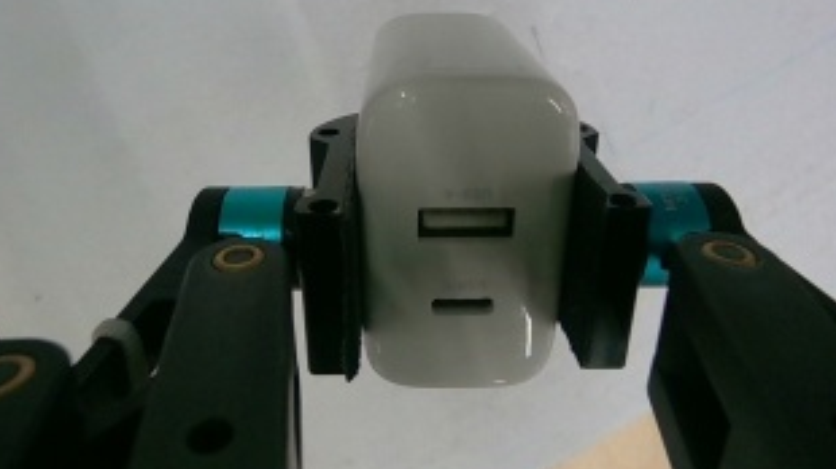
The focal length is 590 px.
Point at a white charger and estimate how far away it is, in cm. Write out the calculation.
Location: (467, 144)
Edge pixels: (362, 200), (570, 200)
Size in pixels = 570 - 362 = 208 px
Physical size ≈ 3.2 cm
Distance = focal length · physical size / size in pixels = 590 · 3.2 / 208 = 9.1 cm
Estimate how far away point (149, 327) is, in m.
0.07
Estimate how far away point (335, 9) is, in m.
0.22
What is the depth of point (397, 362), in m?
0.10
